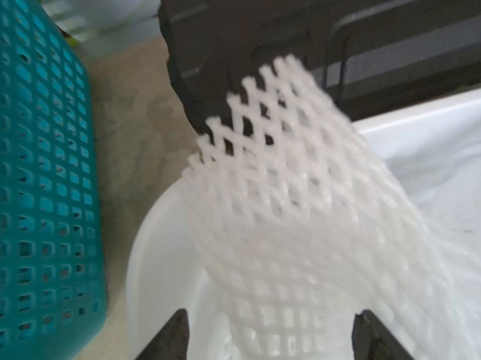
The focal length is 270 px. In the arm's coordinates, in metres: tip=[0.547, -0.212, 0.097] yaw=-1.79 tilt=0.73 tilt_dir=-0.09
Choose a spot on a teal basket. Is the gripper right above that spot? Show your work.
Teal basket: pixel (24, 298)
Spot straight below the gripper: (276, 319)
Error right in the image ≈ -0.106 m
Error up in the image ≈ 0.007 m
Image right, in the arm's axes = (cos(yaw), sin(yaw)) = (cos(-1.79), sin(-1.79)) = (-0.217, -0.976)
Image up, in the arm's axes = (-sin(yaw), cos(yaw)) = (0.976, -0.217)
Move = error right × image right + error up × image up = -0.106 × (-0.217, -0.976) + 0.007 × (0.976, -0.217) = (0.030, 0.102) m
New position = tip + move = (0.547, -0.212) + (0.030, 0.102) = (0.577, -0.110) m
Length of the move = √(0.030² + 0.102²) = 0.106 m
Lined up (within 0.02 m)? 0.106 ≥ 0.02, so no
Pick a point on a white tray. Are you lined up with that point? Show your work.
White tray: pixel (169, 280)
Spot straight below the gripper: (276, 319)
Error right in the image ≈ -0.058 m
Error up in the image ≈ 0.012 m
Image right, in the arm's axes = (cos(yaw), sin(yaw)) = (cos(-1.79), sin(-1.79)) = (-0.217, -0.976)
Image up, in the arm's axes = (-sin(yaw), cos(yaw)) = (0.976, -0.217)
Move = error right × image right + error up × image up = -0.058 × (-0.217, -0.976) + 0.012 × (0.976, -0.217) = (0.024, 0.054) m
New position = tip + move = (0.547, -0.212) + (0.024, 0.054) = (0.571, -0.158) m
Length of the move = √(0.024² + 0.054²) = 0.059 m
Lined up (within 0.02 m)? 0.059 ≥ 0.02, so no
